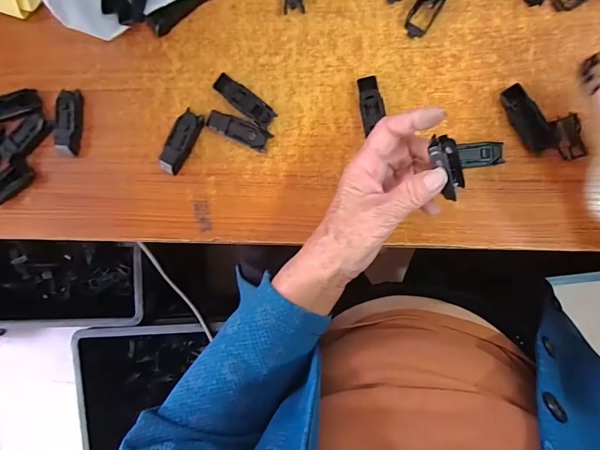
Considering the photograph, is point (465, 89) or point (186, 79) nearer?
point (465, 89)

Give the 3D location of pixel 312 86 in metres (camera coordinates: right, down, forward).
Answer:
(0.014, -0.136, 0.358)

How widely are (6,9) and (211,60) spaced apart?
214 millimetres

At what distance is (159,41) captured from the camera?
0.38m

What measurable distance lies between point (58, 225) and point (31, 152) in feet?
0.27

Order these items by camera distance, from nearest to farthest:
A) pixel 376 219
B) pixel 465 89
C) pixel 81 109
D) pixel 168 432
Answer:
pixel 376 219 → pixel 168 432 → pixel 465 89 → pixel 81 109

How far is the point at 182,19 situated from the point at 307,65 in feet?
0.44

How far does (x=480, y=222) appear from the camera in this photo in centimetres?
32.9

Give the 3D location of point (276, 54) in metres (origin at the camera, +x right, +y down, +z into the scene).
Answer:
(-0.022, -0.168, 0.362)

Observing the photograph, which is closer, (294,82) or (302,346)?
(302,346)

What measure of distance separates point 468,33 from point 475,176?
132mm

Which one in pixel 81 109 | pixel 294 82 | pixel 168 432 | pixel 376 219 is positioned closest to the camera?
pixel 376 219

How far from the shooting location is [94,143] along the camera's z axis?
41.1 cm

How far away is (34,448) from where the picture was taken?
1.20 meters

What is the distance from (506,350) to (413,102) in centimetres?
26.5

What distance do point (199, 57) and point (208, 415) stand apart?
1.086 ft

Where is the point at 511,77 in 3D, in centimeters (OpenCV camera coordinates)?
(19.7, -13.7, 31.8)

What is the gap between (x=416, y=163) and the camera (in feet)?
0.97

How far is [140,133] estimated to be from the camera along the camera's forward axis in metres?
0.40

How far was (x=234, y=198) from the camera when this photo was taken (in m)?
0.38

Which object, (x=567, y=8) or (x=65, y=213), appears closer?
(x=567, y=8)

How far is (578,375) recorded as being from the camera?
302 millimetres

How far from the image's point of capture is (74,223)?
0.42 metres
